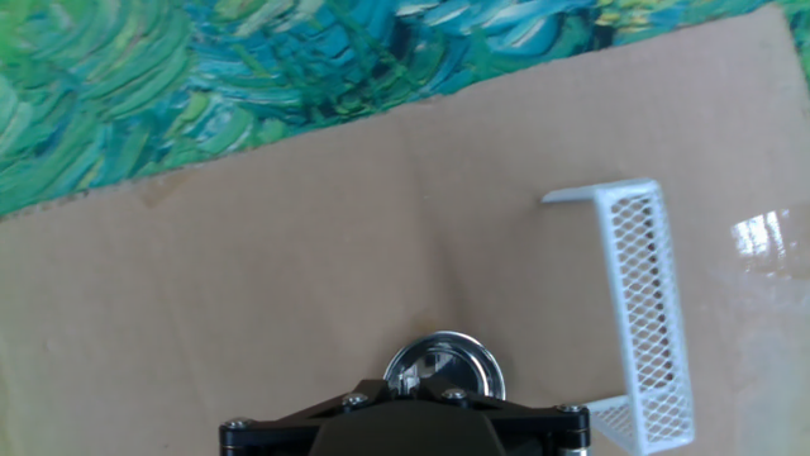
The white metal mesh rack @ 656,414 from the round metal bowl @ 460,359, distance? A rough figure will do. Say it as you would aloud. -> nine centimetres
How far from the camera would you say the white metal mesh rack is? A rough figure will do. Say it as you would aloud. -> twenty-five centimetres
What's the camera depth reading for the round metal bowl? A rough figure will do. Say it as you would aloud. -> twenty-seven centimetres
